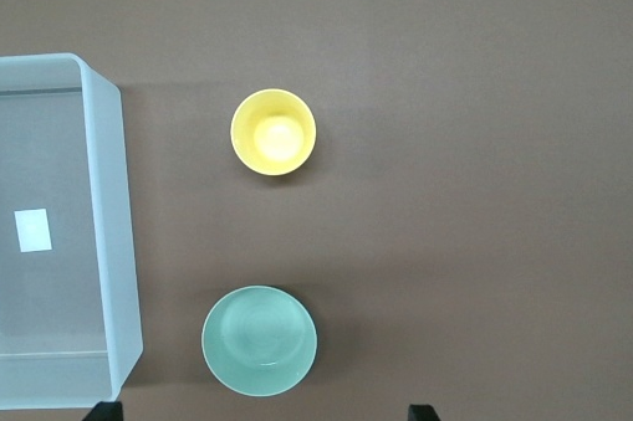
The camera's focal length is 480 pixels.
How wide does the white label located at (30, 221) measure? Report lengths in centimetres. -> Probably around 3.4 centimetres.
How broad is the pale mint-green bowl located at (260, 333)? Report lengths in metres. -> Around 0.122 metres across.
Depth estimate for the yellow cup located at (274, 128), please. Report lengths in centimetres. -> Roughly 51.0 centimetres.
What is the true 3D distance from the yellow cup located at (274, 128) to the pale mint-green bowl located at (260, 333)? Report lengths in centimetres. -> roughly 22.8 centimetres
